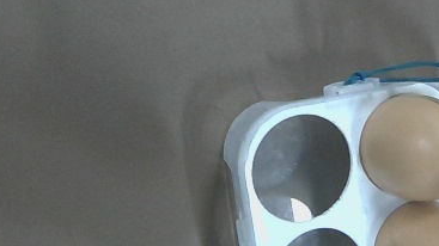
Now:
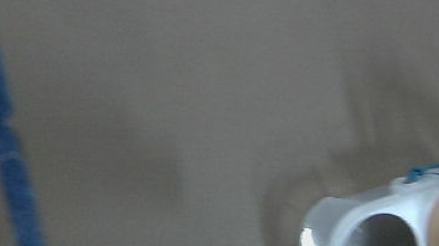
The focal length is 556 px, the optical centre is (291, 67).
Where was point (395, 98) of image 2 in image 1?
[347, 3]
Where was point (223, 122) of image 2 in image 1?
[147, 9]
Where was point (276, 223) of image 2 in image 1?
[203, 122]
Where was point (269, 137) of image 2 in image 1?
[199, 31]
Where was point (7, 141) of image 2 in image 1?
out of view
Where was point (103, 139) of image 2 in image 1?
[11, 14]
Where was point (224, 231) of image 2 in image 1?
[143, 124]
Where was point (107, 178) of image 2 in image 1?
[14, 55]
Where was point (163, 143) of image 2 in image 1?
[78, 25]
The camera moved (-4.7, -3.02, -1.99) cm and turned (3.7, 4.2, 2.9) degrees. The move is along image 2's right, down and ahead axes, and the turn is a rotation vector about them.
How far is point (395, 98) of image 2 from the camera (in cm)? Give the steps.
In image 1: (347, 3)
Lens distortion: small
Without the rotation = (347, 3) rotated by (-3.7, -4.2, -2.9) degrees = (304, 38)
Parallax in x = 304 − 395 = -91 px
Pixels from centre = 304 − 291 = 13 px
Depth = (focal length × move right − pixels from centre × move ahead) / parallax = (556 × (-4.7) − 13 × (-1.99)) / (-91) = (-2613.2 − (-25.87)) / (-91) = -2587.33 / (-91) = 28.4 cm
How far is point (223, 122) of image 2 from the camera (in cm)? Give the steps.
In image 1: (147, 9)
Lens distortion: small
Without the rotation = (147, 9) rotated by (-3.7, -4.2, -2.9) degrees = (101, 53)
Parallax in x = 101 − 223 = -122 px
Pixels from centre = 101 − 291 = -190 px
Depth = (focal length × move right − pixels from centre × move ahead) / parallax = (556 × (-4.7) − (-190) × (-1.99)) / (-122) = (-2613.2 − 378.1) / (-122) = -2991.3 / (-122) = 24.5 cm
